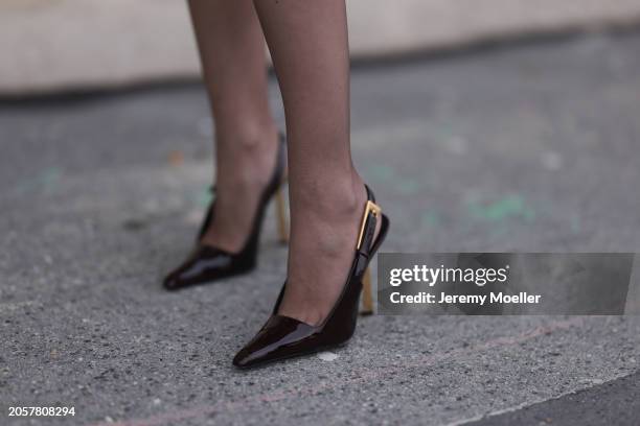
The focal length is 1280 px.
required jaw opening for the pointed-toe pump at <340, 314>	8 cm.
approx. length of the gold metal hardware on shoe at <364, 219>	5 cm.
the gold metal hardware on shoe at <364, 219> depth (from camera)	130 cm.
